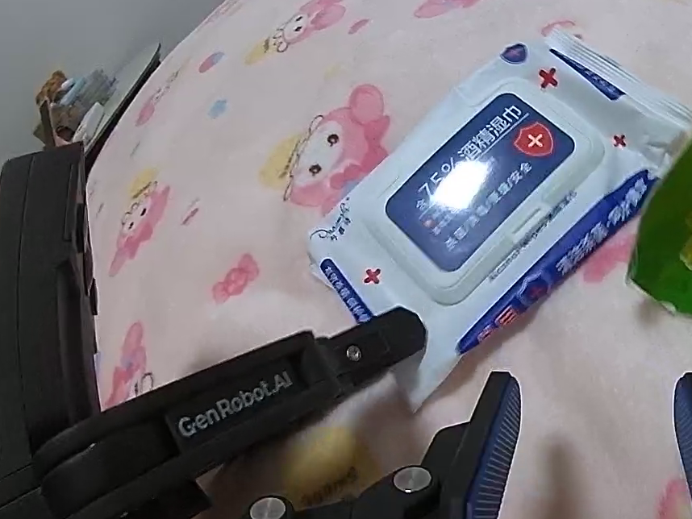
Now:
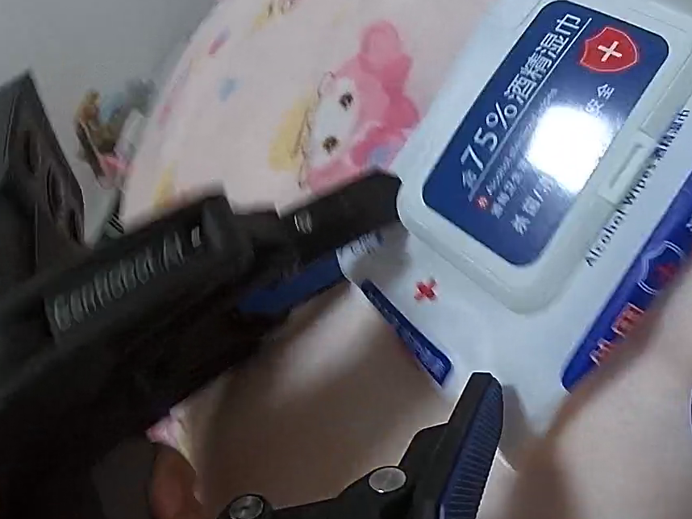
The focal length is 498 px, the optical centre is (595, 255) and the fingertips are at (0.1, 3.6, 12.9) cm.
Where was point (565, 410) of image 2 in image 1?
[460, 368]
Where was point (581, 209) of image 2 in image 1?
[492, 242]
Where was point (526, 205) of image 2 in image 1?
[457, 232]
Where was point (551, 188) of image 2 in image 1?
[476, 224]
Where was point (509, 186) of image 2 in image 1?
[448, 217]
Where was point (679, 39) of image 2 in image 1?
[583, 142]
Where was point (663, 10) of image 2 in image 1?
[578, 119]
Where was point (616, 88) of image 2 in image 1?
[533, 167]
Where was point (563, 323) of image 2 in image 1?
[465, 314]
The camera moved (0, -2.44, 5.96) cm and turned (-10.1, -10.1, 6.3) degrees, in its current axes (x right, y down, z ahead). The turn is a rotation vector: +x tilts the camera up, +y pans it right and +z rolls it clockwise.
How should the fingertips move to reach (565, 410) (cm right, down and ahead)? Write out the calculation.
In image 1: (460, 368)
Lens distortion: small
Without the rotation = (460, 368) rotated by (10.1, 10.1, -6.3) degrees = (561, 285)
Disparity in y = 285 − 410 = -125 px
Pixels from centre = 285 − 255 = 30 px
Depth = (focal length × move down − pixels from centre × move ahead) ÷ disparity = (498 × (-2.44) − 30 × 5.96) ÷ (-125) = (-1215.12 − 178.8) ÷ (-125) = -1393.92 ÷ (-125) = 11.2 cm
Right of the camera = (x − centre x) × depth ÷ focal length = (565 − 595) × 11.2 ÷ 498 = -0.7 cm
Down from the camera = (y − centre y) × depth ÷ focal length = (410 − 255) × 11.2 ÷ 498 = 3.5 cm
Offset = (right, down, depth) − fingertips = (-0.7, 3.5, 11.2) − (0.1, 3.6, 12.9) = (-0.8, -0.1, -1.7) cm
Between the fingers? yes
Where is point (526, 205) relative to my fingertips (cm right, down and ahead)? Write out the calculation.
In image 1: (457, 232)
Lens distortion: small
Without the rotation = (457, 232) rotated by (10.1, 10.1, -6.3) degrees = (540, 155)
Disparity in y = 155 − 205 = -50 px
Pixels from centre = 155 − 255 = -100 px
Depth = (focal length × move down − pixels from centre × move ahead) ÷ disparity = (498 × (-2.44) − (-100) × 5.96) ÷ (-50) = (-1215.12 − (-596)) ÷ (-50) = -619.12 ÷ (-50) = 12.4 cm
Right of the camera = (x − centre x) × depth ÷ focal length = (526 − 595) × 12.4 ÷ 498 = -1.7 cm
Down from the camera = (y − centre y) × depth ÷ focal length = (205 − 255) × 12.4 ÷ 498 = -1.2 cm
Offset = (right, down, depth) − fingertips = (-1.7, -1.2, 12.4) − (0.1, 3.6, 12.9) = (-1.8, -4.8, -0.5) cm
Between the fingers? no
